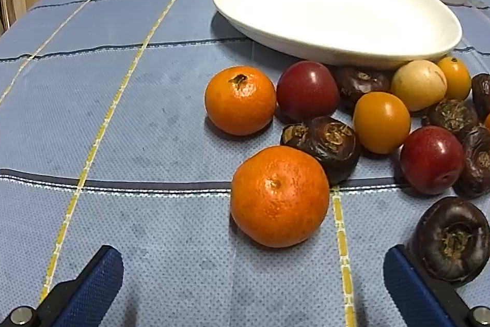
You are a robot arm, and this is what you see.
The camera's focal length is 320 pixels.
In the camera image, which one lacks the other on its left side: the dark purple fruit seen at column 453, row 238 or the small orange seen at column 278, row 187?
the small orange
Would nudging the small orange seen at column 278, row 187 rightward in the camera's view give it more room from the dark purple fruit seen at column 453, row 238?
no
Does moving the white plate seen at column 327, row 12 to the image centre require increasing its x-coordinate?
no
Panning which way, left or right, would bring the white plate seen at column 327, row 12 through the centre of the view before it exits?
right
